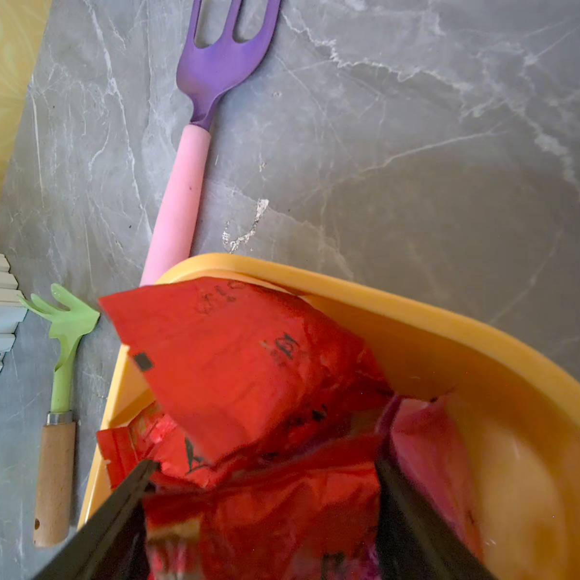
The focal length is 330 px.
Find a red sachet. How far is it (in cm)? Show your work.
Position in the image: (294, 526)
Edge pixels: (146, 540), (378, 503)
Apparent size = √((378 − 146)² + (540 − 503)²) = 235 px
Real size ≈ 4.7 cm
Distance = focal length × real size / apparent size = 330 × 4.7 / 235 = 6.6 cm
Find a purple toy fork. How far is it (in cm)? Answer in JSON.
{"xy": [216, 67], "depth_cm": 20.9}
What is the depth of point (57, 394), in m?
0.259
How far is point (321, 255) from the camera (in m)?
0.165
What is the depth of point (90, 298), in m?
0.272
